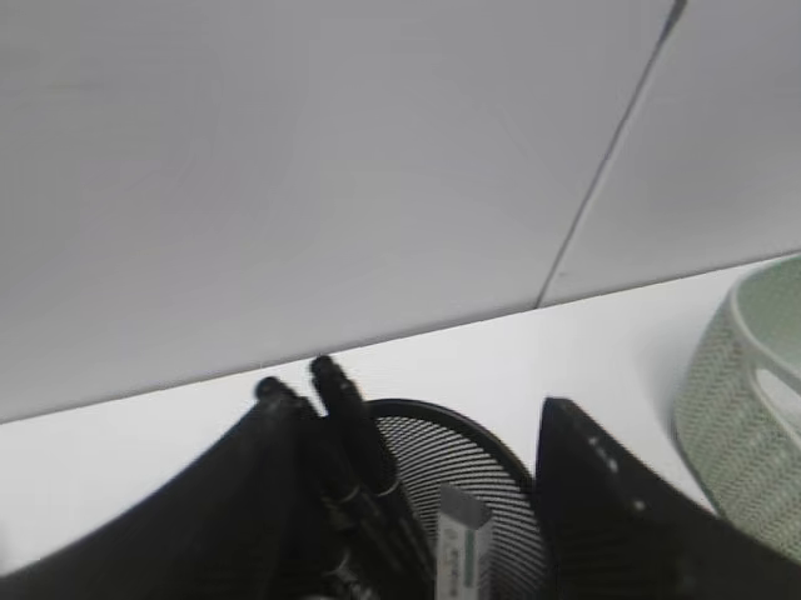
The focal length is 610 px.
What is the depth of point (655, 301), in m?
0.392
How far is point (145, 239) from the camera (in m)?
0.222
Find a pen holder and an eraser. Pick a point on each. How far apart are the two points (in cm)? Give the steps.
Pen holder: pixel (502, 456), depth ≈ 18.8 cm
Eraser: pixel (462, 551), depth ≈ 17.3 cm
Gap in the image plane ≈ 2.6 cm
Depth gap = 18.8 - 17.3 = 1.5 cm
Straight-line distance = √(gap in the image plane² + depth gap²) = √(2.6² + 1.5²) = 3.0 cm
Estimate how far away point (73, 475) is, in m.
0.257
